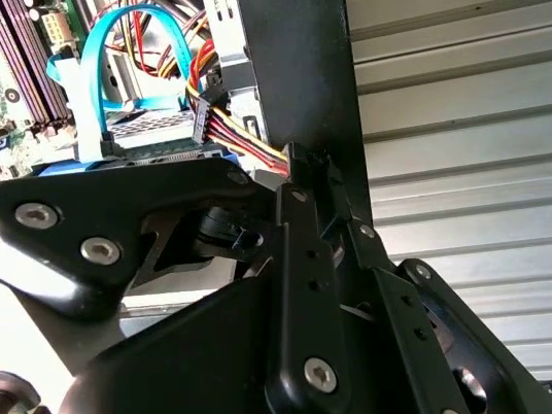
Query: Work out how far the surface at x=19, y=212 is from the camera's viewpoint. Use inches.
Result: Somewhere near 3 inches.
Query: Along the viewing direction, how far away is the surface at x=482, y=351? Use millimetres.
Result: 99 millimetres from the camera.
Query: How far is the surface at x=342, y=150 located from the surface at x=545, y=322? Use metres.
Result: My estimate is 0.37 metres.
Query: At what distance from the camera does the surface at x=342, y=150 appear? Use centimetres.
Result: 15 centimetres.
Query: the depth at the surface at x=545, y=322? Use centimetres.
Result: I'd say 40 centimetres.
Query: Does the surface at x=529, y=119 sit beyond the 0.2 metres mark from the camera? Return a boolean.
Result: True
